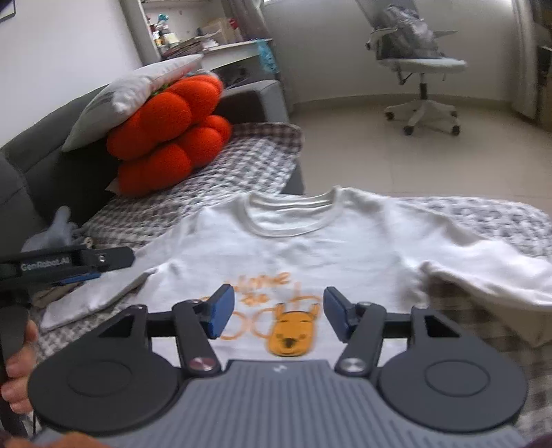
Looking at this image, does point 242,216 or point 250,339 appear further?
point 242,216

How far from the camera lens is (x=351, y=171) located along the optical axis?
1.21 meters

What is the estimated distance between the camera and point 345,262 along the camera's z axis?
0.28m

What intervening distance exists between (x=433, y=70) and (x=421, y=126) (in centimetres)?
43.1

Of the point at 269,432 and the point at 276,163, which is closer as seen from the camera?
the point at 269,432

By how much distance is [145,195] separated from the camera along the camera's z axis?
634mm

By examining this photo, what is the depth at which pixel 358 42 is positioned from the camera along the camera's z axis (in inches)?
61.71

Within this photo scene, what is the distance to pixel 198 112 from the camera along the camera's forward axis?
23.45 inches

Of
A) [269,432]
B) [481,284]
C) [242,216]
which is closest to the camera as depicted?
[269,432]

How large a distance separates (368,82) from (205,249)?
2077 millimetres

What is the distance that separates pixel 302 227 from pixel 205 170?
40.6 cm

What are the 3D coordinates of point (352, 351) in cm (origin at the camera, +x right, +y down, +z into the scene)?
(2.1, 3.4, 6.4)

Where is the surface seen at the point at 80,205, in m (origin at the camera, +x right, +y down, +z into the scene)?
(-0.632, -0.076, 0.647)

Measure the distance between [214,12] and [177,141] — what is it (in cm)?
184.2

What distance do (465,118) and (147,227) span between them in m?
2.03

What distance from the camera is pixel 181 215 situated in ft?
1.50

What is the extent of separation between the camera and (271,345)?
0.744 feet

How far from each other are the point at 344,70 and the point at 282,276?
2.08 metres

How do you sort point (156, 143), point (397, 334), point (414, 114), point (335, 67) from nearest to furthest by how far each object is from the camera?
point (397, 334) < point (156, 143) < point (414, 114) < point (335, 67)

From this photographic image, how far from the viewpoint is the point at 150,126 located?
1.775 ft

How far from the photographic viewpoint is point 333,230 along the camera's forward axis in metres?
0.32

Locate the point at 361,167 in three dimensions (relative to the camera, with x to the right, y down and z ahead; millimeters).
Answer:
(418, -308, 1218)
